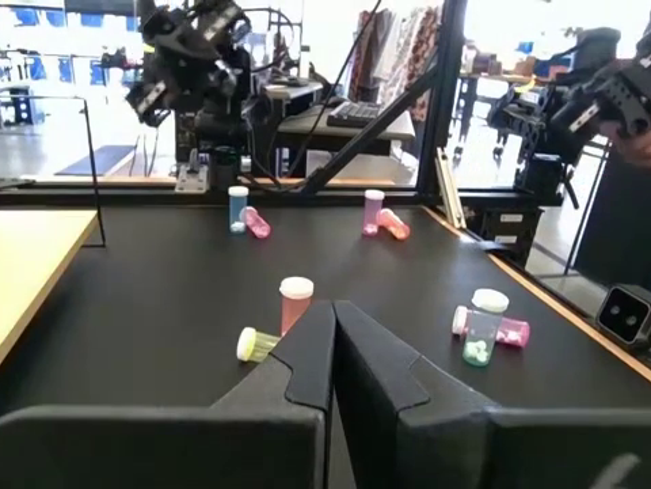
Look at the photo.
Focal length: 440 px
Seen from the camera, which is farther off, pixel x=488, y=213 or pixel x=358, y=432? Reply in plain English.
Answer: Of the two, pixel x=488, y=213 and pixel x=358, y=432, the farther is pixel x=488, y=213.
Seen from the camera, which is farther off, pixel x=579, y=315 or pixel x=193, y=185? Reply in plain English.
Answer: Of the two, pixel x=579, y=315 and pixel x=193, y=185, the farther is pixel x=193, y=185.
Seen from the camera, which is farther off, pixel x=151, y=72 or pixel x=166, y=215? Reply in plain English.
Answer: Of the two, pixel x=151, y=72 and pixel x=166, y=215, the farther is pixel x=166, y=215.
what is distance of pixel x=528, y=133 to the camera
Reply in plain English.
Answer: The scene depth at pixel x=528, y=133 is 82.3 cm.
